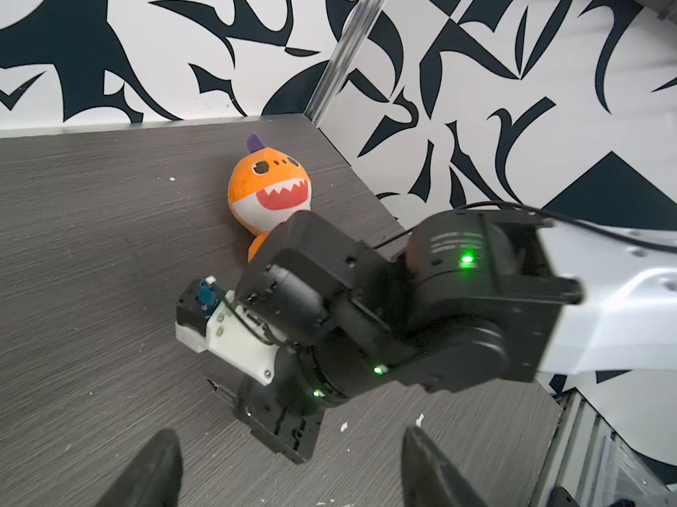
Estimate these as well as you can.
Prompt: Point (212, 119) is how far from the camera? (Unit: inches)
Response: 26.0

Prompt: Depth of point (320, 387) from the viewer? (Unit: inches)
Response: 10.0

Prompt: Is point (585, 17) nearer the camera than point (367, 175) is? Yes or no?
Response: yes

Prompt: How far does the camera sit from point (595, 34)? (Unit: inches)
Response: 22.4

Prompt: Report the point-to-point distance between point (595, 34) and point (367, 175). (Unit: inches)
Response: 16.8

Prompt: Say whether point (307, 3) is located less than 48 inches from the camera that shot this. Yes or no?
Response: yes

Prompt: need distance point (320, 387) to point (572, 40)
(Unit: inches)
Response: 24.2

